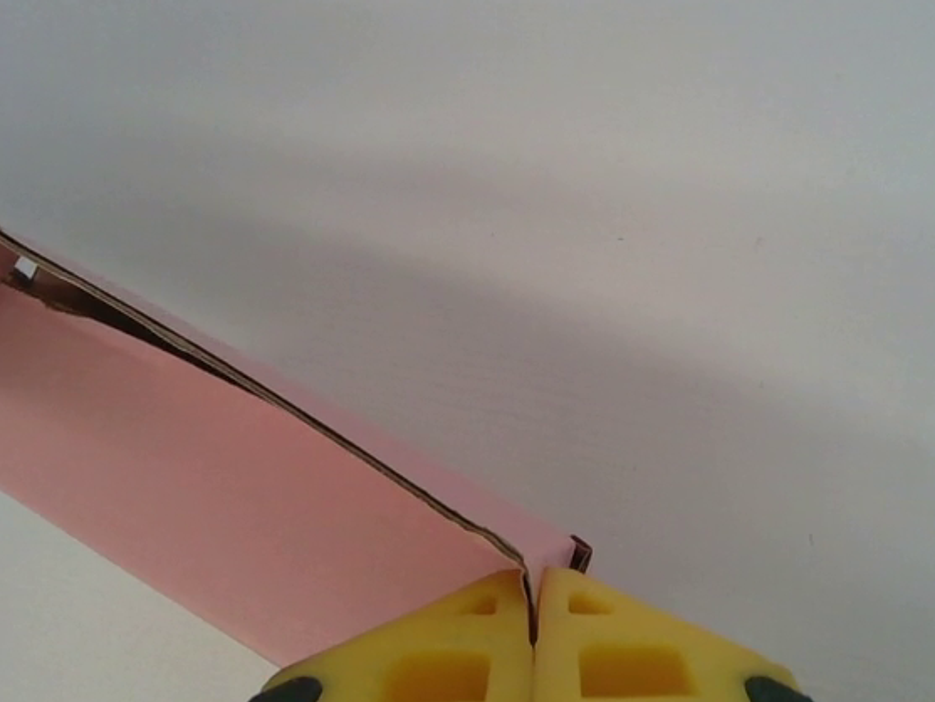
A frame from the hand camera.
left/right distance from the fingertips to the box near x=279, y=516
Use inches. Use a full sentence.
With respect to the gripper tips, the lateral displacement of the box near x=279, y=516 is 1.8 in left.
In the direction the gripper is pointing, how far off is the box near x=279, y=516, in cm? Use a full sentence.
Only counting the approach direction, the box near x=279, y=516 is forward of the fingertip plane by 2.4 cm.
